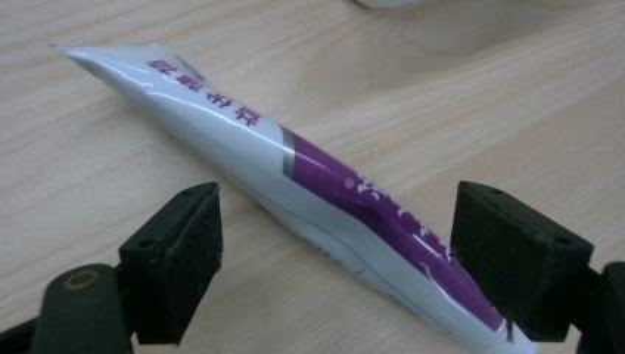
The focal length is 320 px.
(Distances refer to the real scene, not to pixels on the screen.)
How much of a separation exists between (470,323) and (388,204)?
62mm

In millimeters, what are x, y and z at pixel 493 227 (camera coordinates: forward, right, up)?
(79, 45, -13)

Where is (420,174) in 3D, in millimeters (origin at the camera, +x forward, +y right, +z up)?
(152, 52, 1)

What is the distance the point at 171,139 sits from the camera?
5.02 inches

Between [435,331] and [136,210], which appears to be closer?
[136,210]

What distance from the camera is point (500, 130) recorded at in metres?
0.17

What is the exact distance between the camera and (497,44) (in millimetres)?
171

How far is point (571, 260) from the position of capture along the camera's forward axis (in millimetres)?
62

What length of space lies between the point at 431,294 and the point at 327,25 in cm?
12.6

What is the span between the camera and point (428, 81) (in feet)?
0.52

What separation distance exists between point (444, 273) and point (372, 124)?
71 millimetres

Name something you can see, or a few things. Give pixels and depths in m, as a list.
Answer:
- tube [310, 189]: 0.109 m

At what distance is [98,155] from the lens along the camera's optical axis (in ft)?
0.40

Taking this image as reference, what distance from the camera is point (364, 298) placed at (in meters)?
0.14

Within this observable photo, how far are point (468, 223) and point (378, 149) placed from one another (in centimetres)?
6.6

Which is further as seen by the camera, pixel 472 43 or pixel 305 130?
pixel 472 43

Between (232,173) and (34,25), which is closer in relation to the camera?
(232,173)

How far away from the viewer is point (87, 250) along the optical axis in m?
0.12
